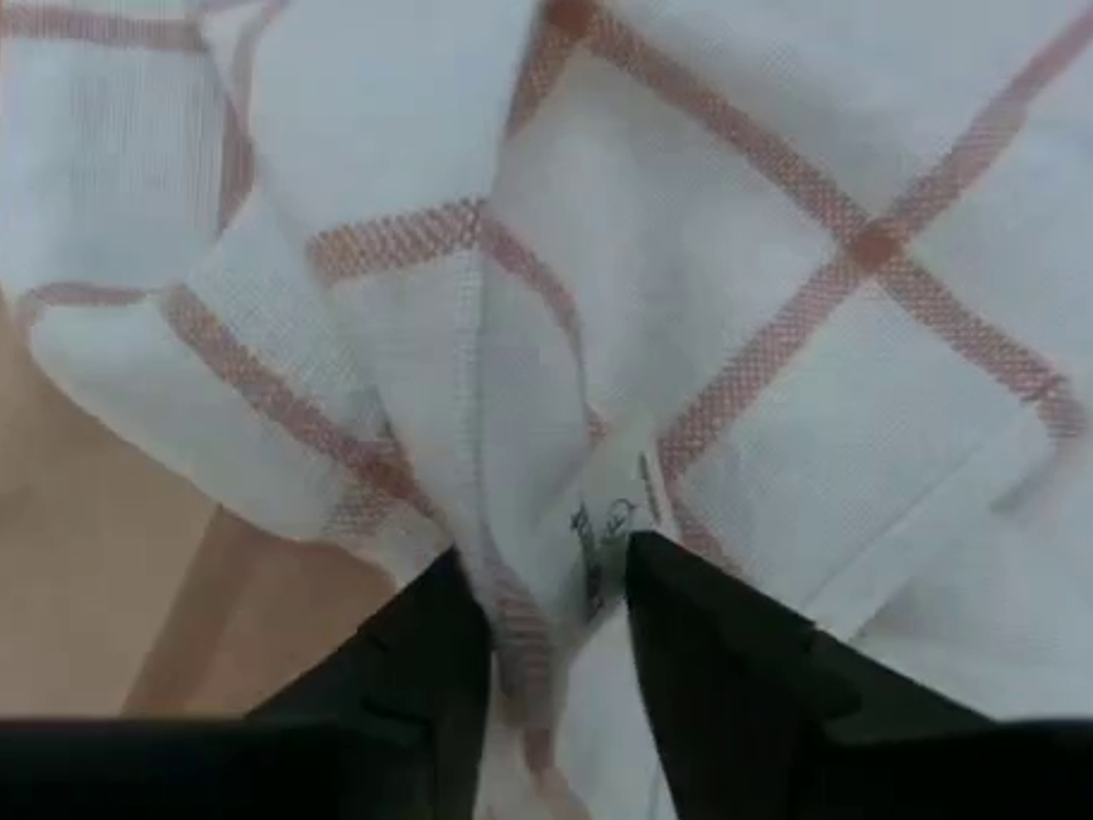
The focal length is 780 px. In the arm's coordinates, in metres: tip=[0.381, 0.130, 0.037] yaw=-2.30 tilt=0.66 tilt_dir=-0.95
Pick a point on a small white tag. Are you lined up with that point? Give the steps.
Small white tag: at (600, 550)
Spot straight below the gripper: (569, 576)
Error right in the picture: about 0.004 m
Error up in the picture: about 0.003 m
Picture right, in the arm's axes = (cos(yaw), sin(yaw)) = (cos(-2.30), sin(-2.30)) = (-0.666, -0.746)
Picture up, in the arm's axes = (-sin(yaw), cos(yaw)) = (0.746, -0.666)
Move = error right * picture right + error up * picture up = 0.004 * (-0.666, -0.746) + 0.003 * (0.746, -0.666) = (0.000, -0.005) m
New position = tip + move = (0.381, 0.130) + (0.000, -0.005) = (0.381, 0.125) m
Length of the move = sqrt(0.000^2 + (-0.005)^2) = 0.005 m
Lined up (within 0.02 m)? 0.005 < 0.02, so yes
